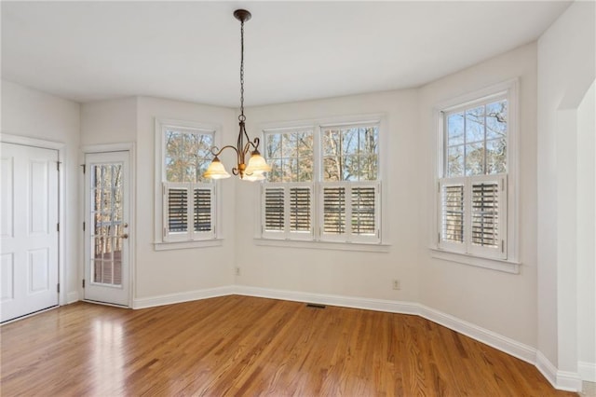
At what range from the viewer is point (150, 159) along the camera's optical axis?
4.00m

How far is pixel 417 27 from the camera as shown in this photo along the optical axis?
94.3 inches

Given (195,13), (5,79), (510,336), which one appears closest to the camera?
(195,13)

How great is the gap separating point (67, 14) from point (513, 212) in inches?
157

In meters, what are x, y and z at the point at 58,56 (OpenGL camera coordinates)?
(-2.30, 1.36, -2.88)

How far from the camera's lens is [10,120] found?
3514mm

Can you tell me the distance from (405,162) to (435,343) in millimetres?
2013

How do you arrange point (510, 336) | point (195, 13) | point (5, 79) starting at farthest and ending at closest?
point (5, 79) > point (510, 336) > point (195, 13)

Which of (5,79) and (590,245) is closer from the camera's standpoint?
(590,245)

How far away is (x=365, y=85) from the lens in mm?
3592

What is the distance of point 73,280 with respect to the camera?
13.6 feet

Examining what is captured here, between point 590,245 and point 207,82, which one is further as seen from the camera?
point 207,82

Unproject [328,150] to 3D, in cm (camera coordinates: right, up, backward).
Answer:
(41, 66, -409)

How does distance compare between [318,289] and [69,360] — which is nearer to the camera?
[69,360]

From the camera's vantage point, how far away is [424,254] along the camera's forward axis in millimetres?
3607

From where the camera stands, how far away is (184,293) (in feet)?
13.7

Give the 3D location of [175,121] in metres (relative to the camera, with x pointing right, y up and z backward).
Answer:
(-1.68, 1.05, -4.11)

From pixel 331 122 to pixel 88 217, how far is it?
3.63 meters

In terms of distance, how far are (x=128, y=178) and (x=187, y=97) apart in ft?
4.40

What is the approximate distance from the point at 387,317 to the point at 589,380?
5.69 feet

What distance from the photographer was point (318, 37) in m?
2.55

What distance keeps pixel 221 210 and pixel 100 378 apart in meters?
2.41

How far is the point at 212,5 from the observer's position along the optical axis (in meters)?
2.12
